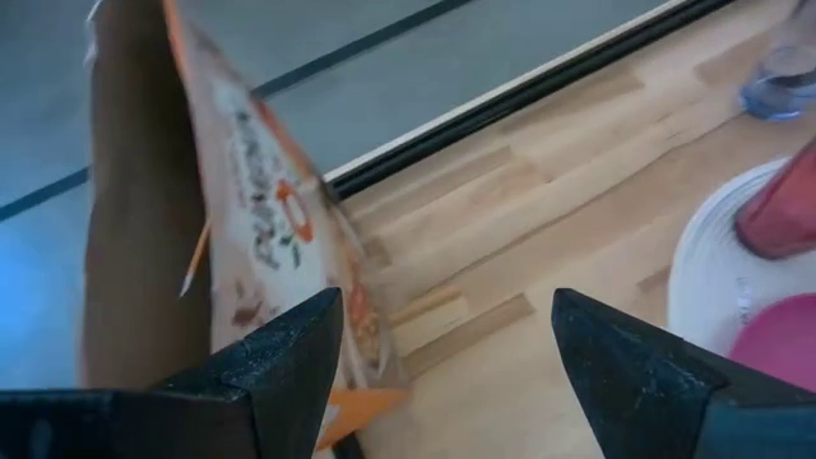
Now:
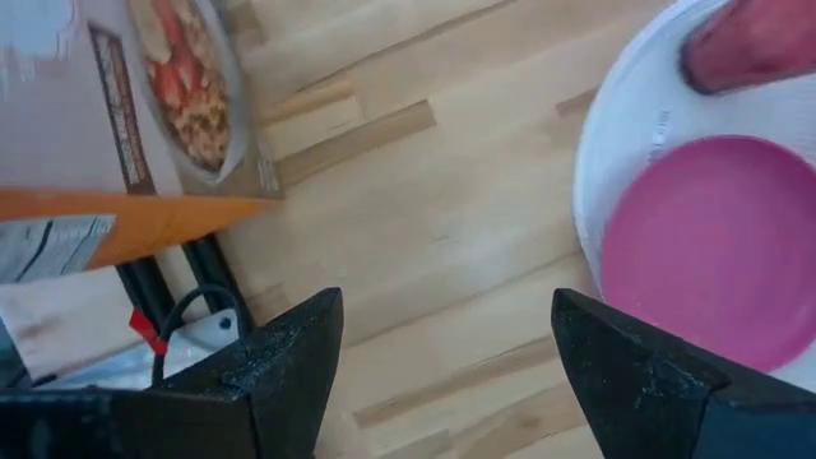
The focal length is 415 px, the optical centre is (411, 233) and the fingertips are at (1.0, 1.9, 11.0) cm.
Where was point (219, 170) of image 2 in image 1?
[379, 367]
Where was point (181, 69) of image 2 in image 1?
[354, 293]
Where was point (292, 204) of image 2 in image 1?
[418, 396]
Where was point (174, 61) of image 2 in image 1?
[355, 289]
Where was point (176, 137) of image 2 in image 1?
[358, 344]
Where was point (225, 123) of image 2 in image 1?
[377, 329]
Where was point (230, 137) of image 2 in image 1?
[381, 339]
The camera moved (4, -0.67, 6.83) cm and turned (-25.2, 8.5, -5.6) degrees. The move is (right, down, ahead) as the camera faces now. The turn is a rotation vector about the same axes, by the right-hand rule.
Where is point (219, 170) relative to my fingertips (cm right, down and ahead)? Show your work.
Match in image 1: (379, 367)
Lens distortion: small
Without the rotation = (379, 367) rotated by (25.2, -8.5, 5.6) degrees = (314, 174)
Shift in x = 314 - 219 = 95 px
Pixels from centre = 314 - 411 = -97 px
Depth = (focal length * move right - pixels from centre * move ahead) / shift = (415 * 4 - (-97) * 6.83) / 95 = (1660 - (-662.51)) / 95 = 2322.51 / 95 = 24.4 cm
Right of the camera = (x - centre x) * depth / focal length = (219 - 411) * 24.4 / 415 = -11.3 cm
Down from the camera = (y - centre y) * depth / focal length = (170 - 233) * 24.4 / 415 = -3.7 cm
Offset = (right, down, depth) - fingertips = (-11.3, -3.7, 24.4) - (1.0, 1.9, 11.0) = (-12.3, -5.6, 13.4) cm
Between the fingers? no
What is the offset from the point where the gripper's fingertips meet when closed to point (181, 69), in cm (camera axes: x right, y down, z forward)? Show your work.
Match in image 1: (354, 293)
Lens distortion: small
Without the rotation = (354, 293) rotated by (25.2, -8.5, 5.6) degrees = (288, 95)
Shift in x = 288 - 181 = 107 px
Pixels from centre = 288 - 411 = -123 px
Depth = (focal length * move right - pixels from centre * move ahead) / shift = (415 * 4 - (-123) * 6.83) / 107 = (1660 - (-840.09)) / 107 = 2500.09 / 107 = 23.4 cm
Right of the camera ~ -13.1 cm
Down from the camera ~ -9.4 cm
Offset = (right, down, depth) - fingertips = (-13.1, -9.4, 23.4) - (1.0, 1.9, 11.0) = (-14.1, -11.3, 12.4) cm
Between the fingers? no
